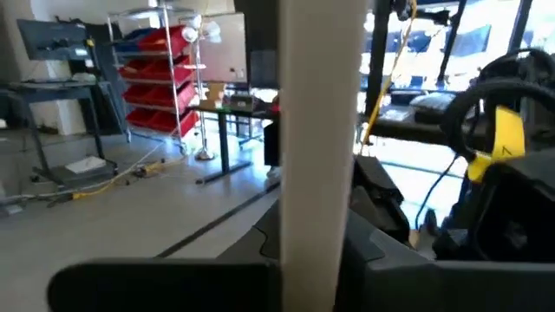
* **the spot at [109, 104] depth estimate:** 4.75 m
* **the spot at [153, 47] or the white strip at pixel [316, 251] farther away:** the spot at [153, 47]
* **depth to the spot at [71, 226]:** 2.65 m
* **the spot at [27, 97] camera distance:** 3.26 m
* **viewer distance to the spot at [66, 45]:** 3.31 m
